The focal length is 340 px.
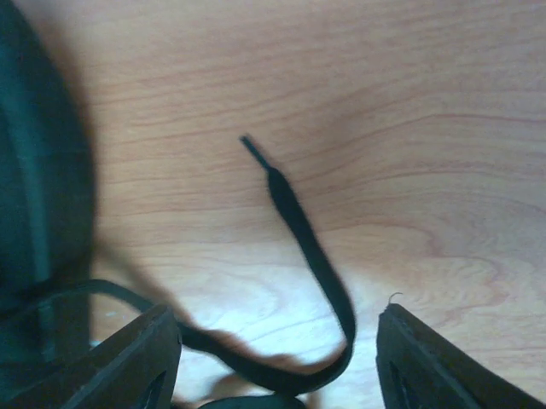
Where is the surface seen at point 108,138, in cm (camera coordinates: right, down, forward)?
(-7.9, -3.2, 16.0)

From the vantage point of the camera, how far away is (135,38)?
0.15m

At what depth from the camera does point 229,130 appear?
14.7 centimetres

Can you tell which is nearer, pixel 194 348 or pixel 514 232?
pixel 514 232

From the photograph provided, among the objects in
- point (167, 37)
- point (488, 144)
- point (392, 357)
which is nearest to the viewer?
point (392, 357)

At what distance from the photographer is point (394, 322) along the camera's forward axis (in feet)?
0.26

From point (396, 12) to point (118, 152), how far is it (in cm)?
13.6

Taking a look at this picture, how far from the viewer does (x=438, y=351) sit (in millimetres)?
64

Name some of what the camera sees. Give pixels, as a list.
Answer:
- thin lace [311,249]

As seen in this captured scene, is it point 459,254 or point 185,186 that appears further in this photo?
point 185,186

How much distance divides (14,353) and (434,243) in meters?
0.18

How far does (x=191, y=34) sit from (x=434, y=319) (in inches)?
6.31

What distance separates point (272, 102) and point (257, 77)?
0.01m

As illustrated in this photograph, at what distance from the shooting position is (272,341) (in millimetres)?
152

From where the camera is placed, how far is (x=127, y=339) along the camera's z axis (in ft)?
0.23

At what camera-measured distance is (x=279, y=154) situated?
0.14 metres

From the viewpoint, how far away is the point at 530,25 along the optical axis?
0.395 ft

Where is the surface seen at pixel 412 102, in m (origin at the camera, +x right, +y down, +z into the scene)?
(0.055, -0.040, 0.131)
